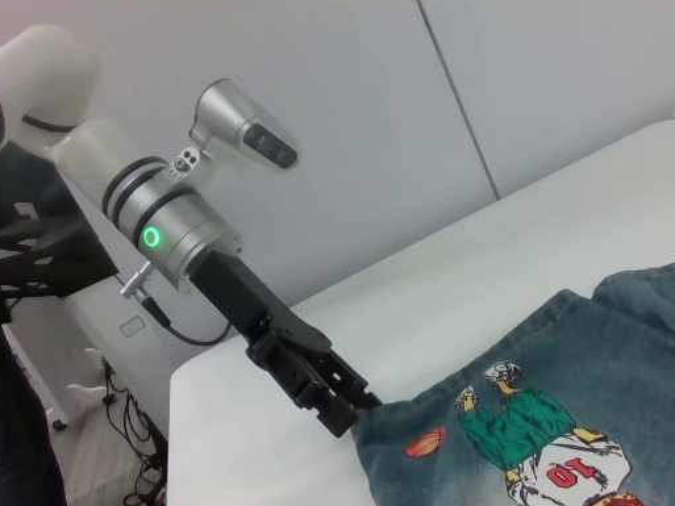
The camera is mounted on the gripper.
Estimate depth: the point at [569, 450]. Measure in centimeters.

41.6 cm

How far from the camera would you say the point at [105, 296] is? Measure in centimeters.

140.8 cm

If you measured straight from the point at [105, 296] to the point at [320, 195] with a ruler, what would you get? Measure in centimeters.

70.2 cm

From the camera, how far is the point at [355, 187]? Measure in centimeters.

84.2 cm

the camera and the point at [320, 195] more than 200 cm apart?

nope

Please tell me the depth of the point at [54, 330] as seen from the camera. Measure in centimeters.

236.8 cm

